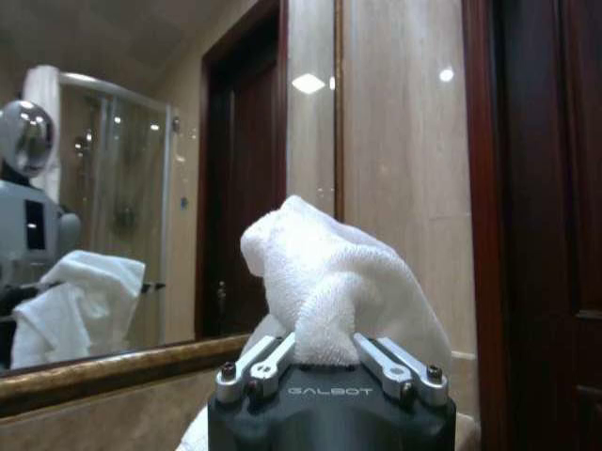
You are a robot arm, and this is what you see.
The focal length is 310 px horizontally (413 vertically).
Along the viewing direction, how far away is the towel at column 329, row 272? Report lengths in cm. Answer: 18.2 centimeters, roughly.
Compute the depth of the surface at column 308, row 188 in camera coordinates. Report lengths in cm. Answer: It's 117.0 centimeters away.
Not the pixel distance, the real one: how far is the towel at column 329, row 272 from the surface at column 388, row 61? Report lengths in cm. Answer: About 96.2 centimeters, straight-line.
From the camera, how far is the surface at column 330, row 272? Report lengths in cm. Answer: Roughly 18.2 centimeters.
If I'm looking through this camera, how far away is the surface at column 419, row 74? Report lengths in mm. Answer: Somewhere near 923 millimeters.
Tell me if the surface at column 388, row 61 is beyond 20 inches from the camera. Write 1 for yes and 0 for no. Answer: 1
